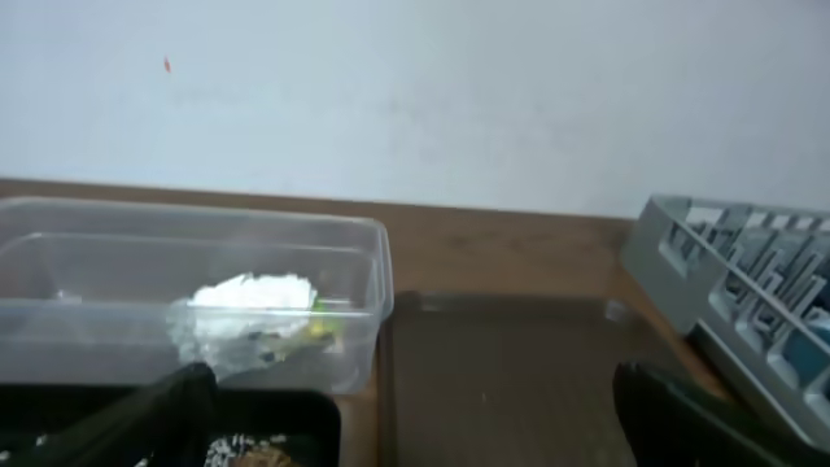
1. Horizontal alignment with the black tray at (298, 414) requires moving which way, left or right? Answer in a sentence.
The lateral correction needed for the black tray at (298, 414) is to the left.
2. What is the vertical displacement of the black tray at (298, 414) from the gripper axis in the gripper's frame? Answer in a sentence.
In the wrist camera image, the vertical offset of the black tray at (298, 414) from the gripper's pointing line is 18.1 cm down.
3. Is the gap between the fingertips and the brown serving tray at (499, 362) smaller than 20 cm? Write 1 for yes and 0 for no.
0
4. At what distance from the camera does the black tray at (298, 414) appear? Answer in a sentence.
Relative to the camera, the black tray at (298, 414) sits at a depth of 30.6 cm.
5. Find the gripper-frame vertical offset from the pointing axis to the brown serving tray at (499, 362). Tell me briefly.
You'd move 21.4 cm down.
